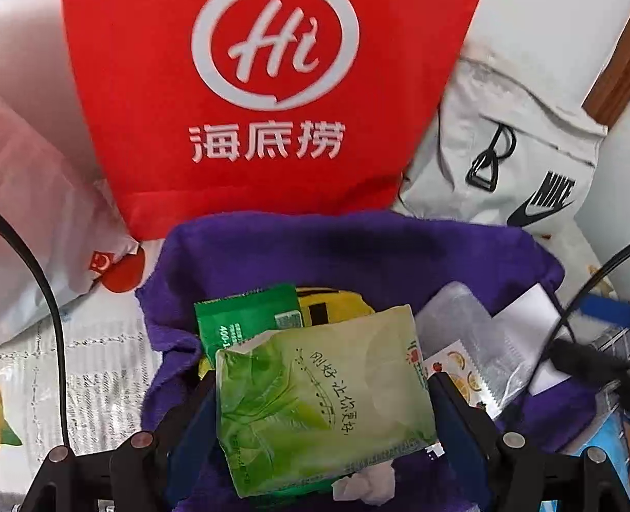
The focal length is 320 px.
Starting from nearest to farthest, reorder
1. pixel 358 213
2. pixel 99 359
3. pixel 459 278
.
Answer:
pixel 99 359 → pixel 358 213 → pixel 459 278

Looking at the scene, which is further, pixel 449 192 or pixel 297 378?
pixel 449 192

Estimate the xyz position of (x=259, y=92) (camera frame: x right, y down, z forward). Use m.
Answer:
(-0.031, -0.092, 0.158)

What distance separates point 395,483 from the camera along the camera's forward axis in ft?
0.498

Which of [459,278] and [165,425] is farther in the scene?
[459,278]

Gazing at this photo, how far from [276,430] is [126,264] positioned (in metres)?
0.199

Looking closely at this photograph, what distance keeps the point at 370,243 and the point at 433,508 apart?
0.192 m

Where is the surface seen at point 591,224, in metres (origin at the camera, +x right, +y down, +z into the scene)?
(0.581, -0.091, 0.477)

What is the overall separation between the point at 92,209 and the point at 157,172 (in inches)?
2.78

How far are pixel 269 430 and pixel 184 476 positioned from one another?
0.030m

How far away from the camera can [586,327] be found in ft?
0.899

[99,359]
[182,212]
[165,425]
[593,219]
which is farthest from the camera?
[593,219]

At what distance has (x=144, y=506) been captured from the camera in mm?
44

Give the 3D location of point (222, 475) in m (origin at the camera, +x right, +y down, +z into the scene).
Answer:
(-0.051, 0.115, 0.133)

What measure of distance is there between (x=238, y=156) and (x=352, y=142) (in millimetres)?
74

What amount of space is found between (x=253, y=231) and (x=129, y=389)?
0.139 m

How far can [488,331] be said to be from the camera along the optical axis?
22.2 centimetres

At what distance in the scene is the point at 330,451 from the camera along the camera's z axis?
8.2cm

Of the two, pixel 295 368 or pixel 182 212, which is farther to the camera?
pixel 182 212

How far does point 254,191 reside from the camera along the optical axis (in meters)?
0.218

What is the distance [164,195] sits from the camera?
20.3 centimetres

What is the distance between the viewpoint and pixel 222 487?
0.420 feet

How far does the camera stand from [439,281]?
0.258m
